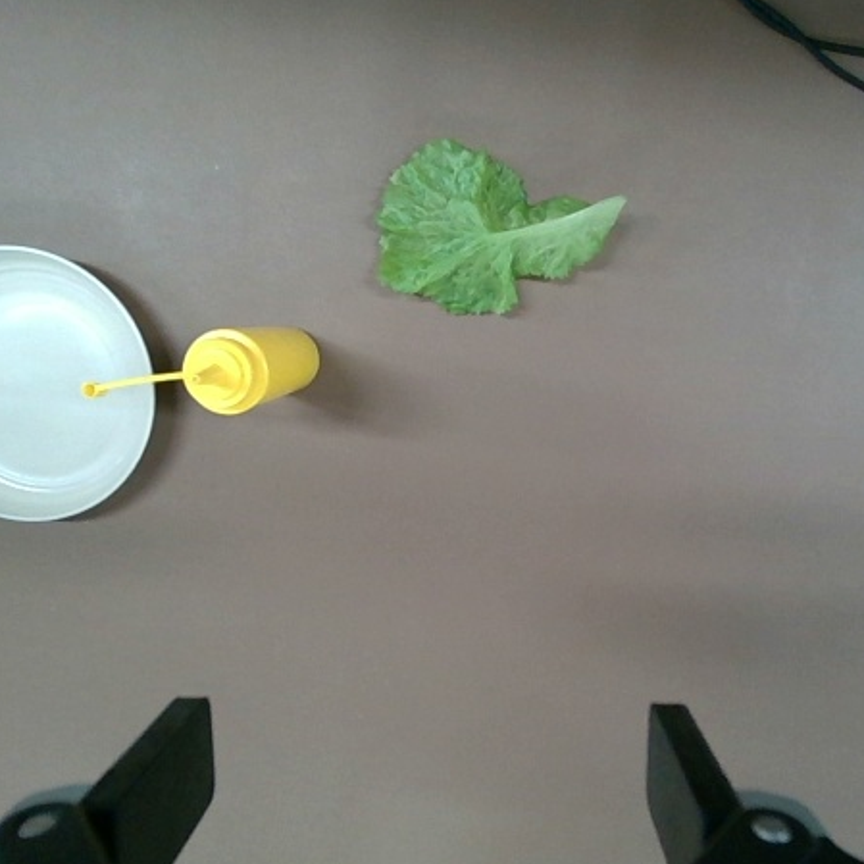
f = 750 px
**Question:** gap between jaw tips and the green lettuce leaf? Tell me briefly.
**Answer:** Roughly 0.410 metres.

